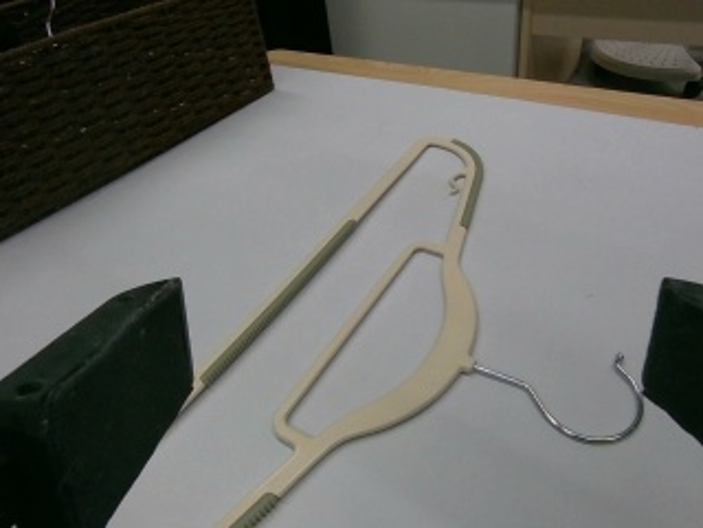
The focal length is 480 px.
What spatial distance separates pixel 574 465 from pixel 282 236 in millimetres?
234

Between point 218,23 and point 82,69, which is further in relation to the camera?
point 218,23

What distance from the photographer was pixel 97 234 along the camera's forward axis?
390mm

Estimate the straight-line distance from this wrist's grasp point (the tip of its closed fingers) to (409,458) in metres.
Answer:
0.13

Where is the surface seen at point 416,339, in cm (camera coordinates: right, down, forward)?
(3.6, 4.1, 25.8)

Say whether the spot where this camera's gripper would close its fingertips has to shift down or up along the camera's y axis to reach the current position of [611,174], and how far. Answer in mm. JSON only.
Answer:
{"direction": "up", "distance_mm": 72}

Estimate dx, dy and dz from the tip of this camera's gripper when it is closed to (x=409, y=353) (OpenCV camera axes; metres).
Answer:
(0.017, 0.041, 0.141)

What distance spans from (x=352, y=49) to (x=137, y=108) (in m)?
1.50

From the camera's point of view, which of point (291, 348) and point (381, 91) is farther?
point (381, 91)

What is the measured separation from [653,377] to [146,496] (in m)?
0.22

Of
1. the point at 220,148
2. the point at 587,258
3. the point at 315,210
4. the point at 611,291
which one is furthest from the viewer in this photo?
the point at 220,148

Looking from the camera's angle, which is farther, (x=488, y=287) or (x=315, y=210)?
(x=315, y=210)

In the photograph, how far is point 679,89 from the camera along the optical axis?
5.233 ft

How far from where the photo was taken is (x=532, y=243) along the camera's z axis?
30.0 cm

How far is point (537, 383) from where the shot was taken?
0.23m

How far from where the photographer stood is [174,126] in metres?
0.48

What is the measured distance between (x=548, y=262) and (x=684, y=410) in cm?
22.3

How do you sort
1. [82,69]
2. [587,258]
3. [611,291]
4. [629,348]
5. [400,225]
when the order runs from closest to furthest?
[629,348]
[611,291]
[587,258]
[400,225]
[82,69]

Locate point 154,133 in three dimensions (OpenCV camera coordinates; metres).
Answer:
(-0.188, -0.126, 0.466)

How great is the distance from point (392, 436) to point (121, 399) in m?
0.17

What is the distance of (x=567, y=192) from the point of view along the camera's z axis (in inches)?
13.06

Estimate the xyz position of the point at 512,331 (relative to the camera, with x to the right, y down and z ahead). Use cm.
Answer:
(8.6, 3.6, 25.1)

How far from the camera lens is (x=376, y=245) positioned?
323 mm

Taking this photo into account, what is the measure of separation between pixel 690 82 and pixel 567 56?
0.42m

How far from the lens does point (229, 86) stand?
516 millimetres

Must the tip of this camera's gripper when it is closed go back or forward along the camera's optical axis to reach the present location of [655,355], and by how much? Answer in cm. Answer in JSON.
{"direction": "back", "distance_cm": 3.4}

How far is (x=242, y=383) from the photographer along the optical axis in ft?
0.84
